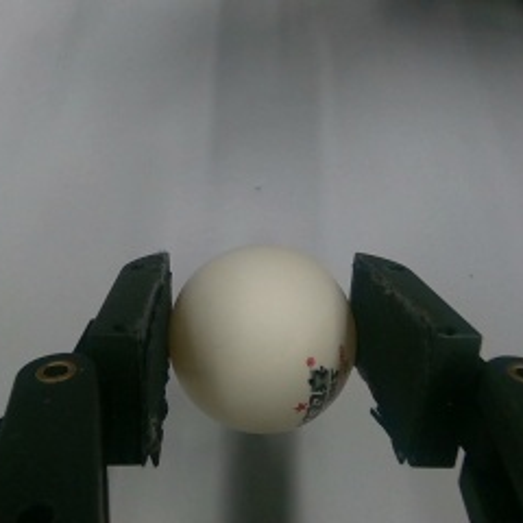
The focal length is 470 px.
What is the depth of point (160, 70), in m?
0.207
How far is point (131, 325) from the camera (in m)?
0.072
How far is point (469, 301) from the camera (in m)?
0.154
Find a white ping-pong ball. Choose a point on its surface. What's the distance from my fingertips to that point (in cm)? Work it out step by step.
Where the fingertips would meet: pixel (260, 293), depth ≈ 11.4 cm
White ping-pong ball: pixel (262, 323), depth ≈ 7.5 cm
Ahead = object depth - fingertip depth = 7.5 - 11.4 = -3.9 cm
Right of the fingertips ≈ -0.3 cm
Down from the fingertips ≈ 0.2 cm
Straight-line distance = sqrt(ahead^2 + right^2 + down^2) = sqrt((-3.9)^2 + (-0.3)^2 + 0.2^2) = 3.9 cm
